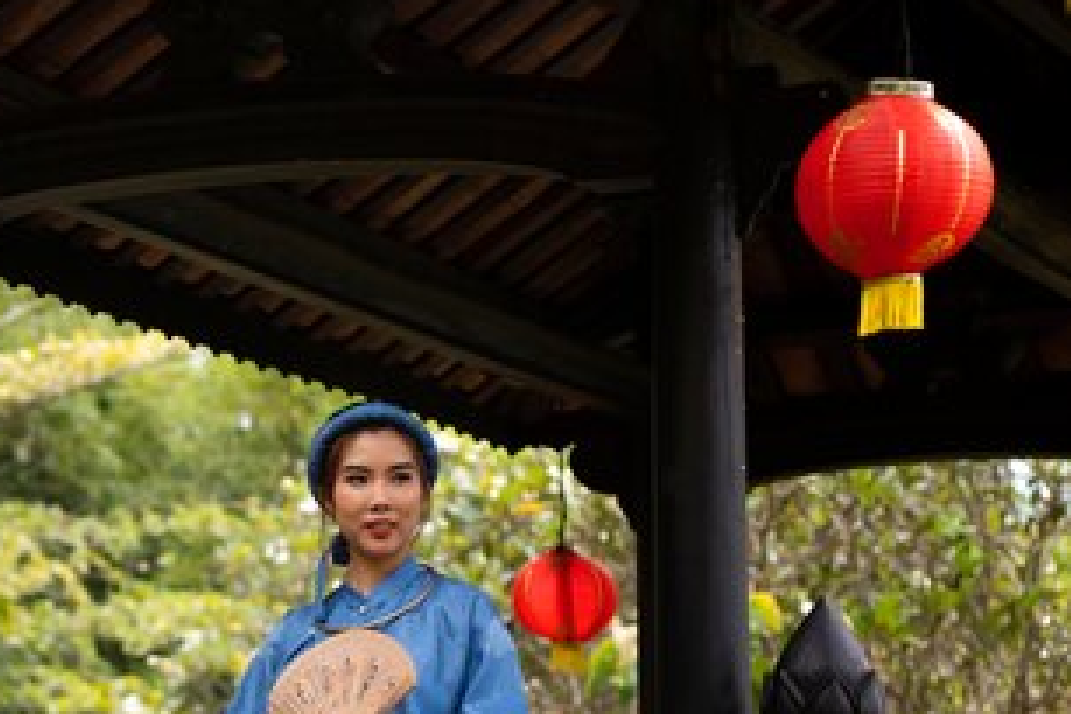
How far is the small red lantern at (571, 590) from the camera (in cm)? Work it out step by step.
Opposite edges: (510, 596), (618, 596)
True span ~ 30.3 cm
Span in the image = 618 - 510 = 108 px
Focal length ~ 3680 px
Distance = focal length * true span / span in the image = 3680 * 30.3 / 108 = 1032.4 cm
